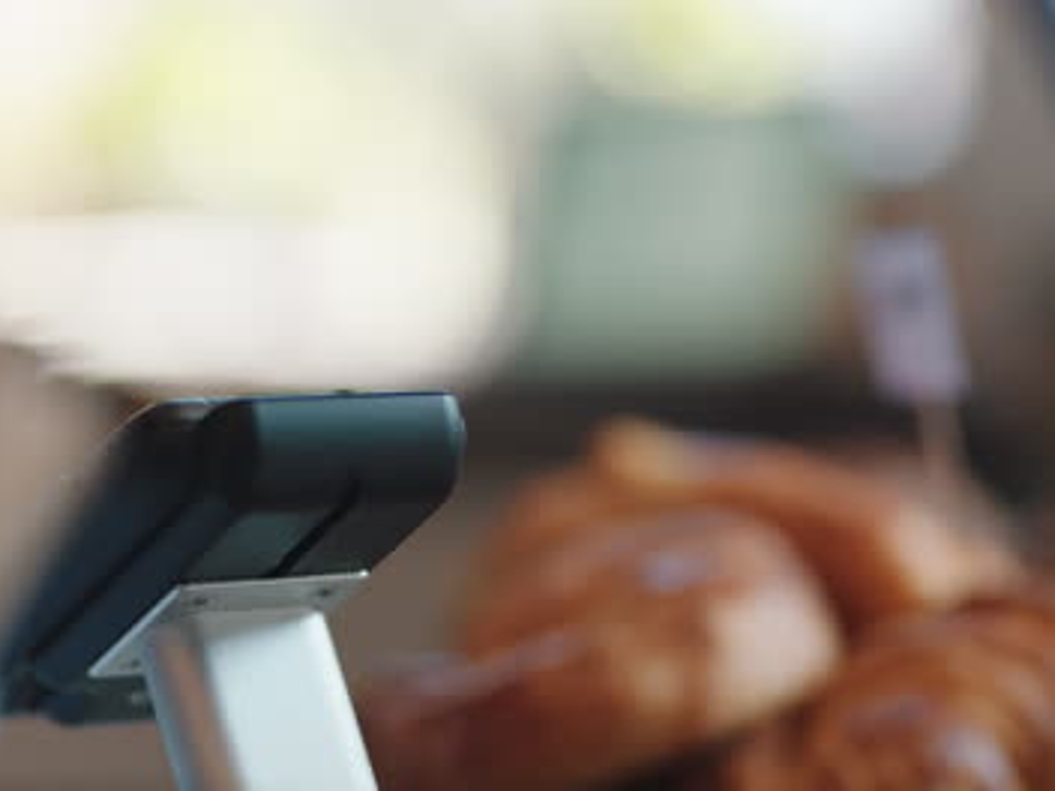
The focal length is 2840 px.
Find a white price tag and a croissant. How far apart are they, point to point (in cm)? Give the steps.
White price tag: at (912, 319), depth ≈ 80.5 cm
Croissant: at (780, 492), depth ≈ 82.2 cm
Gap in the image plane ≈ 6.1 cm
Depth gap = 82.2 - 80.5 = 1.7 cm
Total distance = √(gap in the image plane² + depth gap²) = √(6.1² + 1.7²) = 6.3 cm
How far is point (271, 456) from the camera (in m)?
0.42
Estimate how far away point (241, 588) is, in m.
0.43
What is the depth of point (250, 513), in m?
0.42
